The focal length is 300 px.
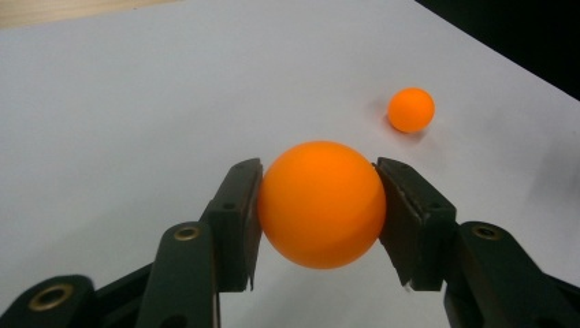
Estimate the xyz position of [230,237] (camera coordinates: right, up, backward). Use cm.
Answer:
(-1.4, -1.7, -7.1)

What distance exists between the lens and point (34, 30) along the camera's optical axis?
0.245 metres

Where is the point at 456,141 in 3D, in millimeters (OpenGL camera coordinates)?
(163, 22, -290)

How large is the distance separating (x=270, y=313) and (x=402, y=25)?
1.340ft

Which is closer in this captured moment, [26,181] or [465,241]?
[465,241]

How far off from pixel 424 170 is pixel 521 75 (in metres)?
0.285

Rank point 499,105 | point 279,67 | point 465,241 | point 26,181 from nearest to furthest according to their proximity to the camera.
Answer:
point 465,241 → point 26,181 → point 279,67 → point 499,105

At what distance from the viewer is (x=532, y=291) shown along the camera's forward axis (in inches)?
1.96

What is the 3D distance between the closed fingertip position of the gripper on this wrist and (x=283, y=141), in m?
0.128

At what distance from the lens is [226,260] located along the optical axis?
7.2 centimetres

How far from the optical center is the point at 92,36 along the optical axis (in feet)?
0.844

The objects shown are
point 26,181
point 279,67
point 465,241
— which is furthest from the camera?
point 279,67

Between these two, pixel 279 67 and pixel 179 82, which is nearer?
pixel 179 82

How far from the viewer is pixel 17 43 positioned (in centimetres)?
23.3

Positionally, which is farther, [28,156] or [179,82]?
[179,82]

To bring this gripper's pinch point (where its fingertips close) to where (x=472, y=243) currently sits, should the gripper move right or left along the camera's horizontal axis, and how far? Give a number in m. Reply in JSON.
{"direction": "right", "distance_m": 0.028}

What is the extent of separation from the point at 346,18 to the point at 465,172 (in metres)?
0.245

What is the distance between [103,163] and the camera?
7.57 inches

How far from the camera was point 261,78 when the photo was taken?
0.277 m

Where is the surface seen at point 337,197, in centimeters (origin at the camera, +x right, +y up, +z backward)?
(1.1, -0.8, -6.8)

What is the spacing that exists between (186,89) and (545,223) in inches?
12.86

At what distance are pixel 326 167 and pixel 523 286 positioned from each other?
4.2cm

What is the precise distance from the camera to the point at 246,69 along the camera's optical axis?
0.918ft

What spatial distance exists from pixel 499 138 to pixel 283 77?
0.771 ft

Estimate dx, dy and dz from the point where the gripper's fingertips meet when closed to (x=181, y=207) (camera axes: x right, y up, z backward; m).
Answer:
(-0.078, -0.020, -0.074)

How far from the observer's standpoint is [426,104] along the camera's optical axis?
0.253 meters

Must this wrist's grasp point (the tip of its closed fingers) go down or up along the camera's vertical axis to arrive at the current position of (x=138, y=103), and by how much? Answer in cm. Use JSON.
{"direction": "up", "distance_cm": 5.5}
